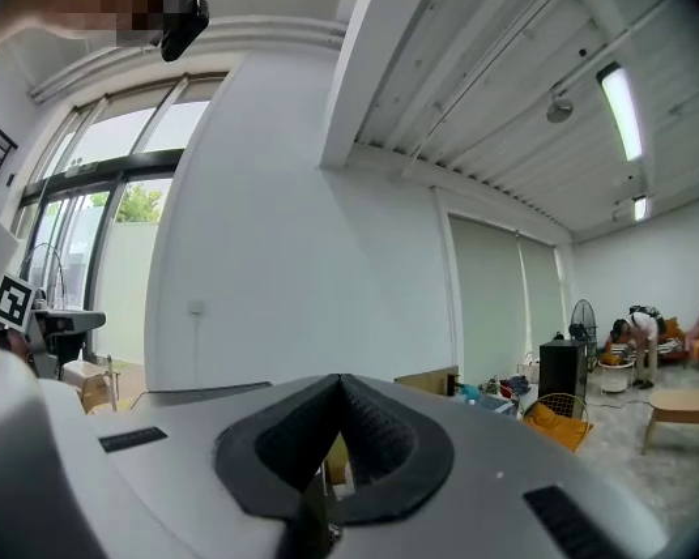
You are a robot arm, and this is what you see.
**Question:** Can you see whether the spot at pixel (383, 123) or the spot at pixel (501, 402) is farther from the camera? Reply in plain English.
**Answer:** My answer is the spot at pixel (383, 123).

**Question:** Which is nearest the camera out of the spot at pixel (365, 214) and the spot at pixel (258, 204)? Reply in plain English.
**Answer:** The spot at pixel (258, 204) is closer to the camera.

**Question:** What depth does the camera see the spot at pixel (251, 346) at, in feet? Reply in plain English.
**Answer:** The camera is 3.7 feet from the spot at pixel (251, 346).

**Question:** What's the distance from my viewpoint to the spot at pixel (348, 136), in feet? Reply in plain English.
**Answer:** Its depth is about 4.0 feet.

